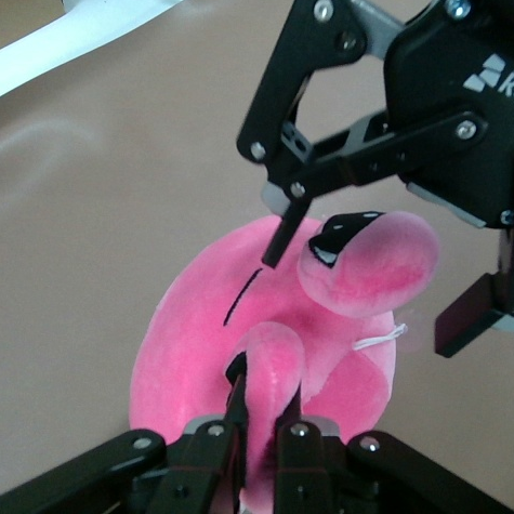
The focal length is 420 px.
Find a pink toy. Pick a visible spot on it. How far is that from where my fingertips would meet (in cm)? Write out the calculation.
Where the fingertips would meet: pixel (268, 417), depth ≈ 16.4 cm
Pink toy: pixel (310, 319), depth ≈ 16.6 cm
Forward = object depth − fingertip depth = 16.6 − 16.4 = 0.2 cm
Right of the fingertips ≈ 1.6 cm
Down from the fingertips ≈ -3.8 cm
Total distance = √(forward² + right² + down²) = √(0.2² + 1.6² + (-3.8)²) = 4.1 cm
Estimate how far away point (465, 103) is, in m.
0.130
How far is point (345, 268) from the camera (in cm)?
13.9
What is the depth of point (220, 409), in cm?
17.1
